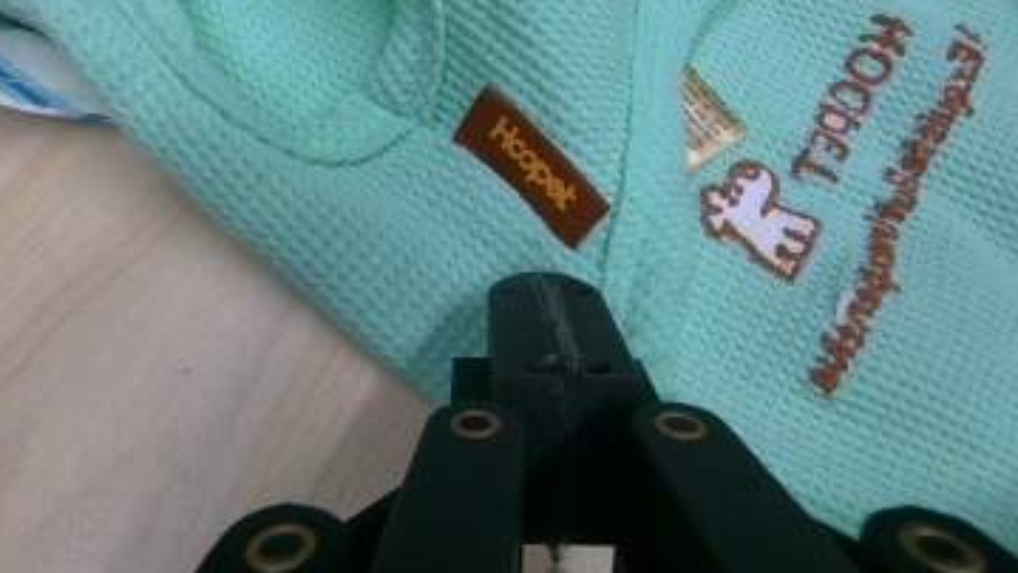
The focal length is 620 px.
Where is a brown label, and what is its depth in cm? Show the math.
Location: (500, 134)
Opposite edges: (472, 111), (594, 226)
Size in pixels = √((594 − 472)² + (226 − 111)²) = 168 px
Actual size ≈ 2.7 cm
Distance = focal length × actual size / size in pixels = 620 × 2.7 / 168 = 10.0 cm
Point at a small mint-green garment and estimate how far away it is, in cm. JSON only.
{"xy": [290, 66], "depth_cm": 10.0}
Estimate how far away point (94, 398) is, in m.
0.107
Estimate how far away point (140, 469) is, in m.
0.104
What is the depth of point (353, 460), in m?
0.107
